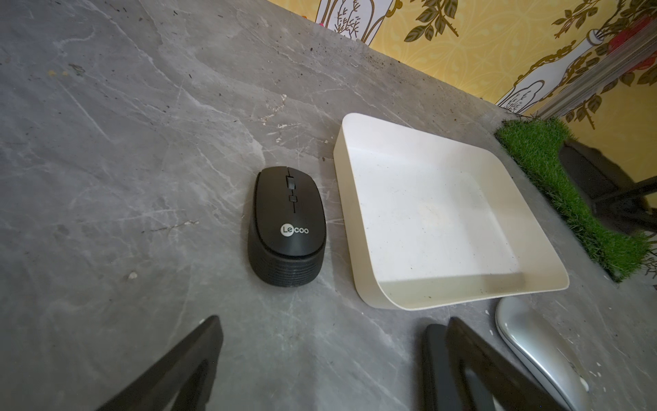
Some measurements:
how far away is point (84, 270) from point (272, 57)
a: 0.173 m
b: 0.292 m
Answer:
b
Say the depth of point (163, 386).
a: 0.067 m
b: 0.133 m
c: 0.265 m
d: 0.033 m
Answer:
a
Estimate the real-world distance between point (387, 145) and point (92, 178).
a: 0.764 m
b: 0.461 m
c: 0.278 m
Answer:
c
